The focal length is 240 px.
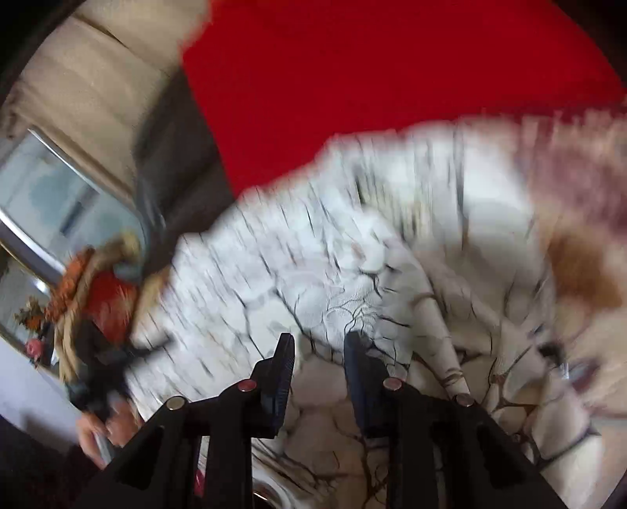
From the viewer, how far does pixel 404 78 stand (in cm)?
24.4

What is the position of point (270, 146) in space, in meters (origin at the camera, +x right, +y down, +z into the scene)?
(-0.083, -0.224, 0.372)

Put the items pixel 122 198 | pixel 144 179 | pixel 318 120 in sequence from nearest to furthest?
pixel 318 120, pixel 144 179, pixel 122 198

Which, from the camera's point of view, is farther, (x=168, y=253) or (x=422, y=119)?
(x=168, y=253)

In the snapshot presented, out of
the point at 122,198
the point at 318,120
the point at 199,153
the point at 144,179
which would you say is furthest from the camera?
the point at 122,198

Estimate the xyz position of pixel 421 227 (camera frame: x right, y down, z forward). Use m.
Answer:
(0.079, -0.037, 0.172)

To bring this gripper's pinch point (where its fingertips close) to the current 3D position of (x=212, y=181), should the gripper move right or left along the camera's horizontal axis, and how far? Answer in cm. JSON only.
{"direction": "left", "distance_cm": 23.3}

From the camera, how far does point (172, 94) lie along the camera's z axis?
41.8cm

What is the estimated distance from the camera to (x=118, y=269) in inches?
26.33

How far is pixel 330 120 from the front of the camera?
12.73 inches

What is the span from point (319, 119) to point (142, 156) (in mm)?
660

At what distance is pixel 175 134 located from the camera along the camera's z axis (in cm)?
47.3

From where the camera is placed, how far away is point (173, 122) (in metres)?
0.46

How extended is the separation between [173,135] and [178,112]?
0.07 metres

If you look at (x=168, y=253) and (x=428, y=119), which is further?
(x=168, y=253)

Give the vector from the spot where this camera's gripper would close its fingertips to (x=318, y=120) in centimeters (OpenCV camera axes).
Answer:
(-0.1, -28.3, 20.1)

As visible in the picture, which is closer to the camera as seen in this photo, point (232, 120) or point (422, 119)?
point (422, 119)

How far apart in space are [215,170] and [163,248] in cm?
43.2

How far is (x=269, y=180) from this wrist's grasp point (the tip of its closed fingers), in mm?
349

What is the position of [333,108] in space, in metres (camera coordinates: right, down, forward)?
(0.024, -0.261, 0.313)

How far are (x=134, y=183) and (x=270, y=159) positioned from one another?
2.722ft

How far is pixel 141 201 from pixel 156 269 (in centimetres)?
34.5

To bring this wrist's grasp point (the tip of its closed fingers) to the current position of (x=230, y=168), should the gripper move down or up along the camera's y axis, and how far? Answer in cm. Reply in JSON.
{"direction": "up", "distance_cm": 24.5}

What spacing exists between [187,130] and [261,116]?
25.0 centimetres

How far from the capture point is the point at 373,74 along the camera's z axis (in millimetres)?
260

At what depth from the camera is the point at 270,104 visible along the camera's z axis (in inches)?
13.33

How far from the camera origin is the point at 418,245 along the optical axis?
0.17 m
